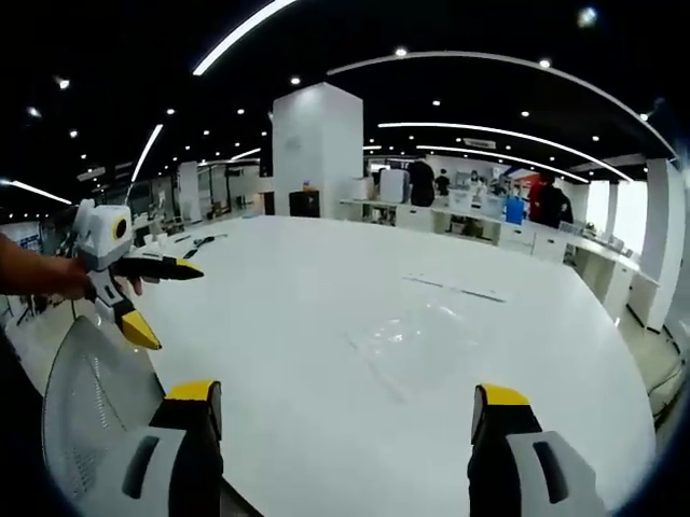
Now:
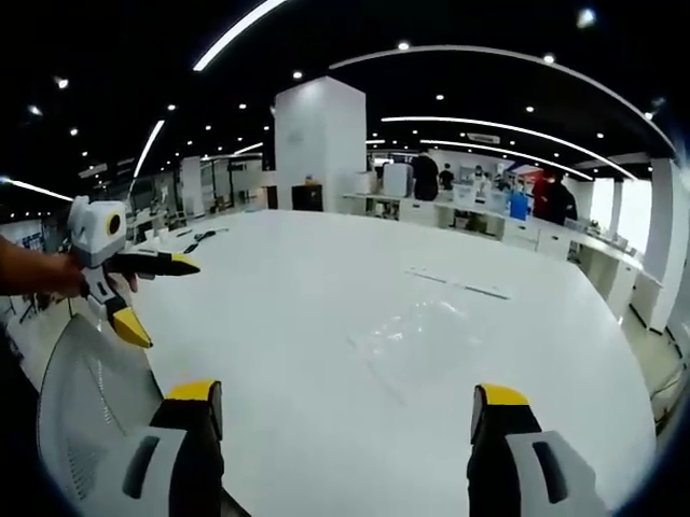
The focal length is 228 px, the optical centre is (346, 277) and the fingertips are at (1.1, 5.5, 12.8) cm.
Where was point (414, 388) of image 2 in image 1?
[414, 388]
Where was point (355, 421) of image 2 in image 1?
[358, 420]
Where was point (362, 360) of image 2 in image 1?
[363, 361]
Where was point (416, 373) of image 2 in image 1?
[416, 373]
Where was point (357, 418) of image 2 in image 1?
[360, 417]
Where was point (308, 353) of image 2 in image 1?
[310, 355]
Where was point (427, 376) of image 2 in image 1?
[427, 377]
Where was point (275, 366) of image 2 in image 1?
[278, 368]
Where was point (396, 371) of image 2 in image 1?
[396, 372]
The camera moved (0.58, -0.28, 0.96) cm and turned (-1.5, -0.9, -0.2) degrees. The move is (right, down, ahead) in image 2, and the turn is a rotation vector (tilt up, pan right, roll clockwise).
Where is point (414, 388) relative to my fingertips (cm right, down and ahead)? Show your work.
Same point in image 1: (414, 388)
Lens distortion: too large to triangulate
Estimated depth ≈ 25.9 cm
Right of the camera ≈ 8.7 cm
Down from the camera ≈ 14.2 cm
Offset = (right, down, depth) − fingertips = (8.7, 14.2, 25.9) − (1.1, 5.5, 12.8) = (7.6, 8.7, 13.1) cm
Between the fingers? no
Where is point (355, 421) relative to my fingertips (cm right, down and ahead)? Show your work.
Same point in image 1: (358, 420)
Lens distortion: too large to triangulate
Estimated depth ≈ 21.9 cm
Right of the camera ≈ 0.9 cm
Down from the camera ≈ 16.2 cm
Offset = (right, down, depth) − fingertips = (0.9, 16.2, 21.9) − (1.1, 5.5, 12.8) = (-0.2, 10.7, 9.1) cm
Between the fingers? no
